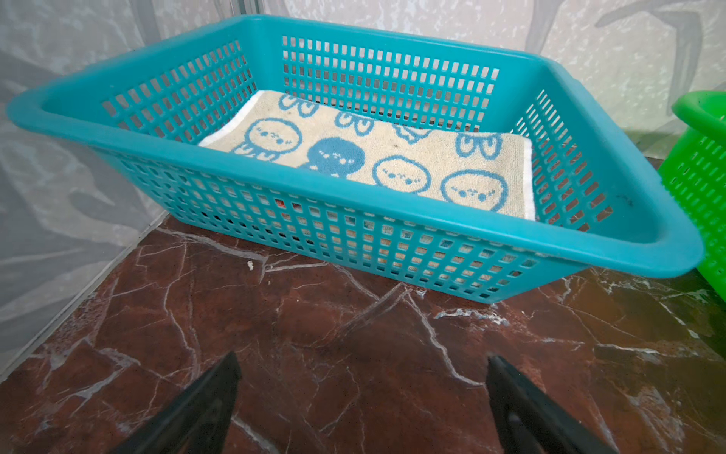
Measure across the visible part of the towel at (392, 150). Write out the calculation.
Real size ≈ 25.7 cm
Endpoints: (234, 117), (532, 179)
Size in the image = √((532 − 234)² + (179 − 117)²) = 304 px
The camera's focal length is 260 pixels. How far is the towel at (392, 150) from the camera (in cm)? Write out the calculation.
Depth = focal length × real size / size in the image = 260 × 25.7 / 304 = 22.0 cm
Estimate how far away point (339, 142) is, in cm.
23.4
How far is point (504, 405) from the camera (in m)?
0.083
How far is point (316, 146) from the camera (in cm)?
23.0
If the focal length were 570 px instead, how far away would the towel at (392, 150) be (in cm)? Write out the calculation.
Depth = focal length × real size / size in the image = 570 × 25.7 / 304 = 48.2 cm
